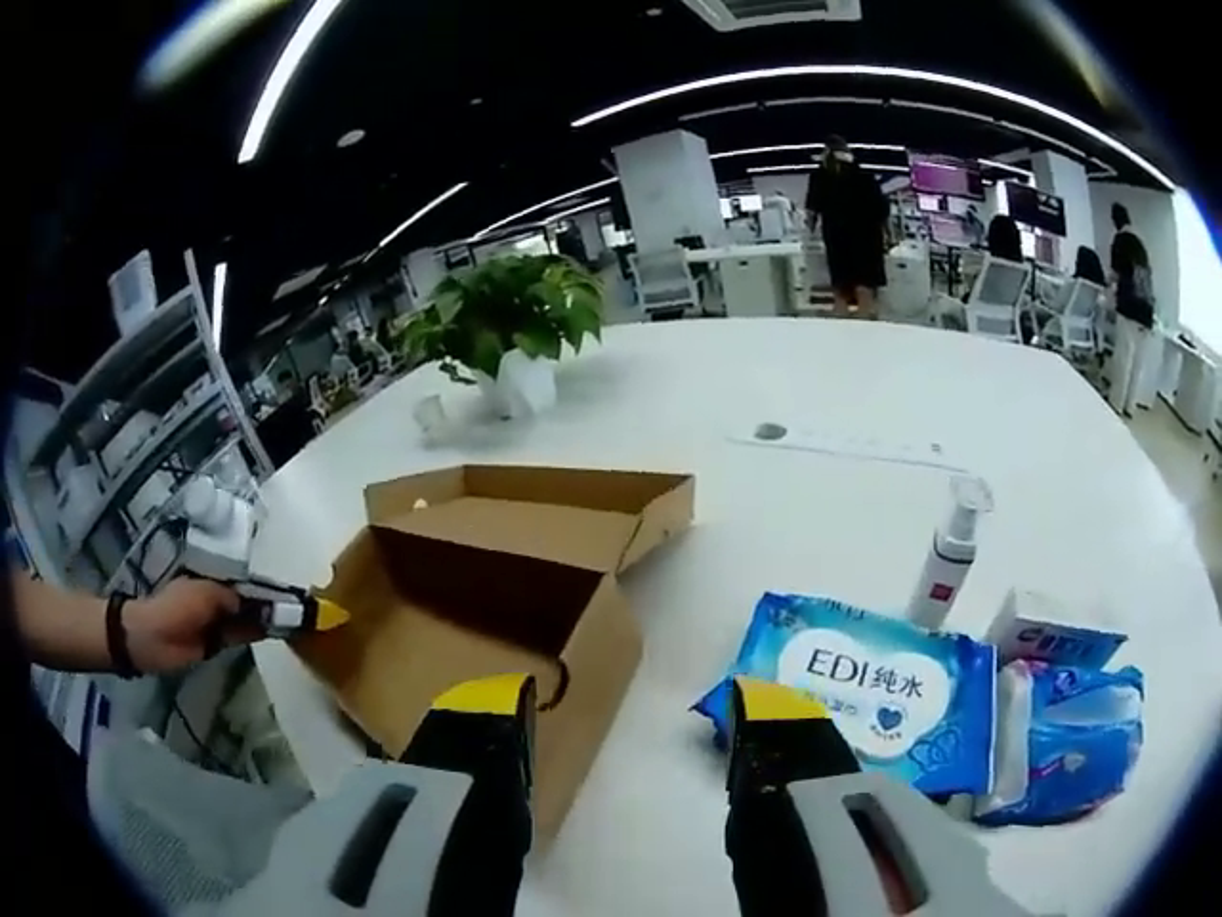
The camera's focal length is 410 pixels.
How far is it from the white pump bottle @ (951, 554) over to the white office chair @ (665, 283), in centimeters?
333.1 cm
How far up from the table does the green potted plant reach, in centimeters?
26.4 cm
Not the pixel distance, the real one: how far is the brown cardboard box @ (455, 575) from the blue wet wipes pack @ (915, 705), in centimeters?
35.5 cm
